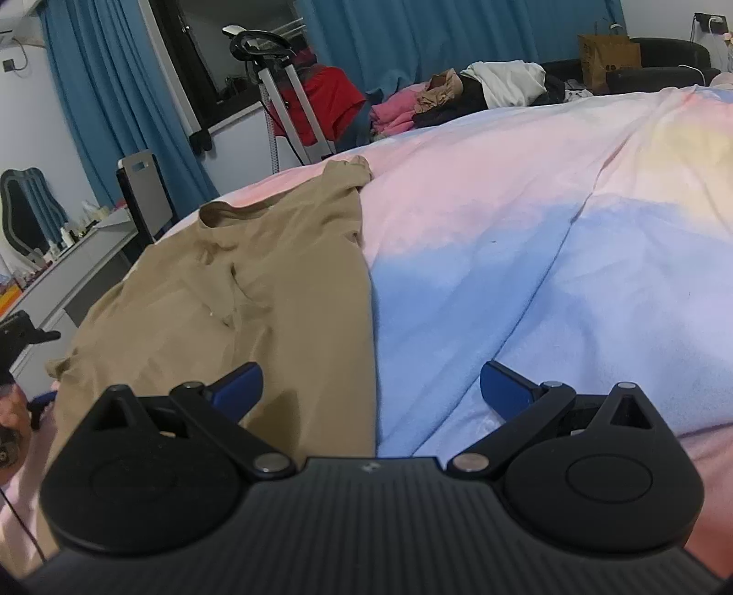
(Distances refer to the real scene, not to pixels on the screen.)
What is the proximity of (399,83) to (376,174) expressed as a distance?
1159 mm

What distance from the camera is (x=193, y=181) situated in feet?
5.01

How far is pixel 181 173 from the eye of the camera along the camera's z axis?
149.3cm

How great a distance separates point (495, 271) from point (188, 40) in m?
2.02

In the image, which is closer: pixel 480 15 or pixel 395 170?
pixel 395 170

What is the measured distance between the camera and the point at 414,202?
30.7cm

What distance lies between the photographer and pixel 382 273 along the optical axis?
0.811 feet

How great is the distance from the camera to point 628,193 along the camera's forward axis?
22.2 cm

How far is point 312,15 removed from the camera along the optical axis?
3.564 feet

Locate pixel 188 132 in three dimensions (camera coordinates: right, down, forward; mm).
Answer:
(-966, -815, 1452)

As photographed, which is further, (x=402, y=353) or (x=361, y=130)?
(x=361, y=130)

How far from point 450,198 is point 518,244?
0.306 ft

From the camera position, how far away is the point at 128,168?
0.98 metres

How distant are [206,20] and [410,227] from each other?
1929mm

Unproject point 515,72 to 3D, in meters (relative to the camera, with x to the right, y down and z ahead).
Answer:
(0.447, -0.688, 0.856)

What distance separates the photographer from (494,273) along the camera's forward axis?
208 mm

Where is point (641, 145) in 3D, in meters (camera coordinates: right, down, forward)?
(0.295, -0.159, 0.266)

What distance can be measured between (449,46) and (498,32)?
256mm

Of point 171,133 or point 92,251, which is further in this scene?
point 171,133

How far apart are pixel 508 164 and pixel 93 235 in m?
1.51

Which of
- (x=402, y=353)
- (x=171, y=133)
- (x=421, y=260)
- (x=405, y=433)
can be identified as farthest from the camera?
(x=171, y=133)

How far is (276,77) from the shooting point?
95.6cm

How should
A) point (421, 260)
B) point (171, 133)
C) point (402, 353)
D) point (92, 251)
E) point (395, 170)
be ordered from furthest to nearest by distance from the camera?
point (171, 133) → point (92, 251) → point (395, 170) → point (421, 260) → point (402, 353)
